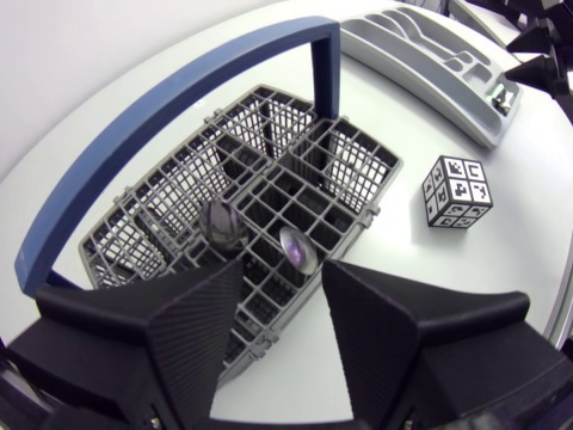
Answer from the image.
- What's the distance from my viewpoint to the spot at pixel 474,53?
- Roughly 413mm
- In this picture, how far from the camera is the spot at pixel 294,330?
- Roughly 248mm
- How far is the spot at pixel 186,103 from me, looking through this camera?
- Roughly 86mm
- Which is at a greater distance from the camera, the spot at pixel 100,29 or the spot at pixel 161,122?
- The spot at pixel 100,29
